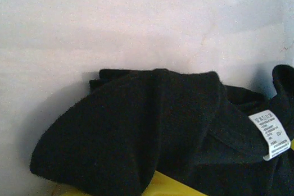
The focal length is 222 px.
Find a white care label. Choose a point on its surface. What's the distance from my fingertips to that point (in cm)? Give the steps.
Where the fingertips would meet: at (132, 182), depth ≈ 9.4 cm
White care label: at (270, 134), depth ≈ 13.1 cm
Forward = object depth - fingertip depth = 13.1 - 9.4 = 3.7 cm
Right of the fingertips ≈ 8.3 cm
Down from the fingertips ≈ -1.4 cm
Total distance = sqrt(forward^2 + right^2 + down^2) = sqrt(3.7^2 + 8.3^2 + (-1.4)^2) = 9.2 cm
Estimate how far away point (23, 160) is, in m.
0.074
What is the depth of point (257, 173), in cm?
14.0
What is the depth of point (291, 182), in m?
0.159
